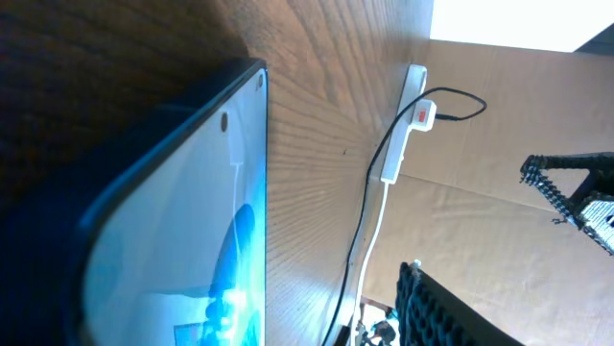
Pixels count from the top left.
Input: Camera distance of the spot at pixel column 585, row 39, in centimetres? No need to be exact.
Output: 72 cm
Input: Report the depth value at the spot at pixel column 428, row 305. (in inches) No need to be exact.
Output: 3 in
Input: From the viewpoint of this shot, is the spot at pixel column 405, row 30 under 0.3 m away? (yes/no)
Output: no
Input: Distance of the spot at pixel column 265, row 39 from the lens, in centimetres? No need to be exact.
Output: 9 cm
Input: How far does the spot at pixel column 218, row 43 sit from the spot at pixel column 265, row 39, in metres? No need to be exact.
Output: 0.02 m
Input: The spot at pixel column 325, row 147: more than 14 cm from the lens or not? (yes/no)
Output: yes
